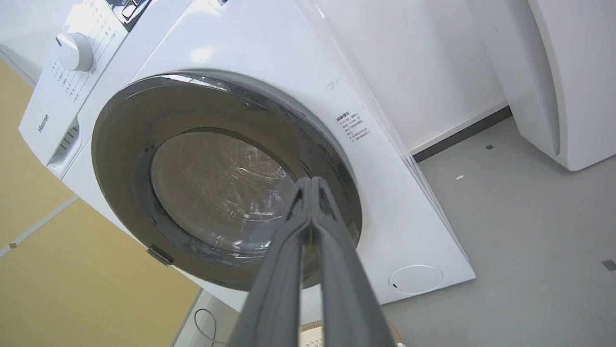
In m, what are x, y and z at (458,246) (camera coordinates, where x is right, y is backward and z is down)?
(0.308, -0.473, 0.154)

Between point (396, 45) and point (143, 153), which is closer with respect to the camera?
point (143, 153)

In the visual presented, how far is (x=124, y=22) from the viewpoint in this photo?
0.319 m

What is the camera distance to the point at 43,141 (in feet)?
1.525

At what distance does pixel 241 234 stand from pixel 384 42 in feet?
2.200

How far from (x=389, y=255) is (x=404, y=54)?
587 mm

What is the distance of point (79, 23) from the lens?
331 millimetres

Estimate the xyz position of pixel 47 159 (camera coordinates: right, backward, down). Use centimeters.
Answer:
(-56.2, -48.8, -2.5)

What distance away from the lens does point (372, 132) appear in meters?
0.346

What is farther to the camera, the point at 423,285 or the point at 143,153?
the point at 423,285

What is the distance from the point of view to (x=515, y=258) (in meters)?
0.495

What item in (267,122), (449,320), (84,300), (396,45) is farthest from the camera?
(84,300)

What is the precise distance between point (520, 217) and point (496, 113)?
1.380 feet

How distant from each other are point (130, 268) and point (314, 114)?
1135mm

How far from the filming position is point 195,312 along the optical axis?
113.4cm

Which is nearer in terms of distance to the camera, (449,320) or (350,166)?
(350,166)

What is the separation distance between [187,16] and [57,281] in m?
1.106

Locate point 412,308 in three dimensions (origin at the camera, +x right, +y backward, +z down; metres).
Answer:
(0.251, -0.553, 0.327)

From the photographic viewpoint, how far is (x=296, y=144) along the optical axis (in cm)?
32.6

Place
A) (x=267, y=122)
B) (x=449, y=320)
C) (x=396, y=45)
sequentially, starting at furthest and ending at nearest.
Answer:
1. (x=396, y=45)
2. (x=449, y=320)
3. (x=267, y=122)

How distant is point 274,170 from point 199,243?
10.41 inches

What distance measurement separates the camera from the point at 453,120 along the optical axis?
2.704ft

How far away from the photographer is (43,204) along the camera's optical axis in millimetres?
878
